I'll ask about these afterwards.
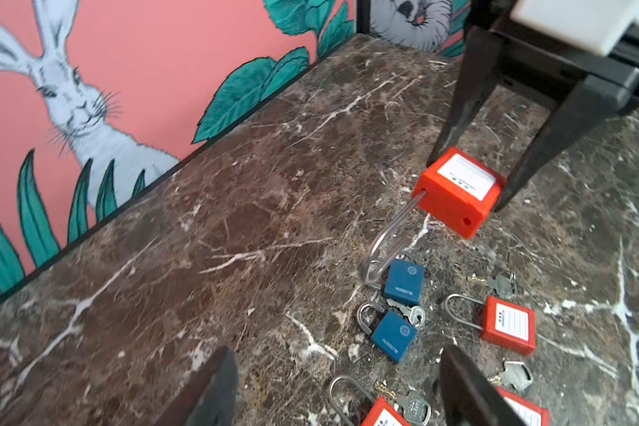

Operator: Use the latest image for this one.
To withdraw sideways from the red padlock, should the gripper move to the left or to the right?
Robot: left
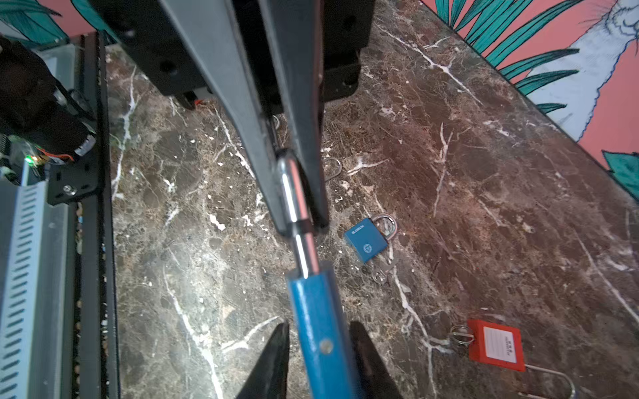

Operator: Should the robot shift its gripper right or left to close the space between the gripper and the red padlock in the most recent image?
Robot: right
